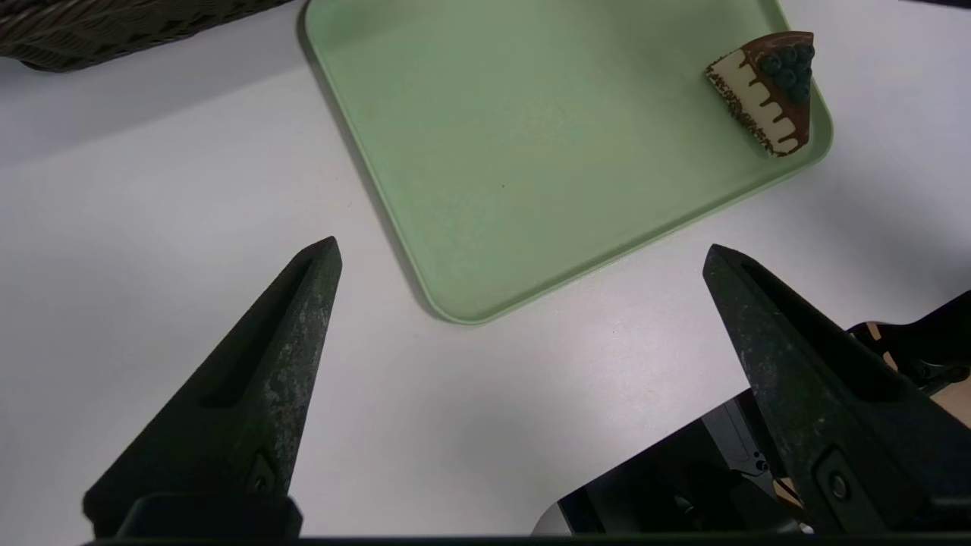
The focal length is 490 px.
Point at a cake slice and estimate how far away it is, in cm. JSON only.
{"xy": [760, 76], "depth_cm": 37.0}
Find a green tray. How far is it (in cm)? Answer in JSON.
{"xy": [554, 145], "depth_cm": 38.2}
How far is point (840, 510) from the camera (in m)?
0.077
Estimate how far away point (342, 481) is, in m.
0.332
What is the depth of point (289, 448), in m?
0.089
